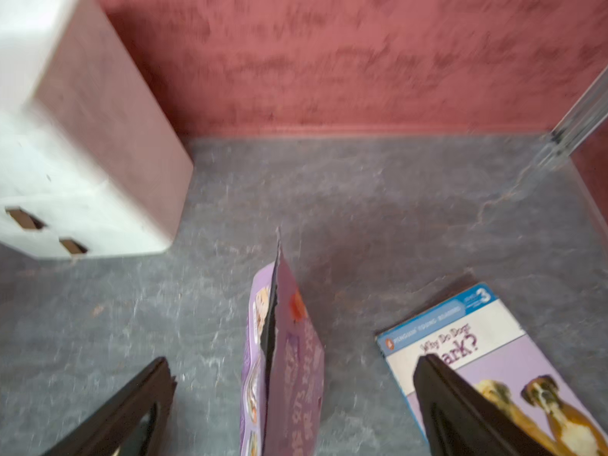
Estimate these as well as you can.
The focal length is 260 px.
**Question:** Where does the dog book @ [467, 330] sit laterally compared with the fingertips? Don't use digits.
**Answer:** Twenty-one centimetres to the right

**Question:** Give me the depth of the dog book @ [467, 330]. Don't use digits.
**Answer:** Thirty centimetres

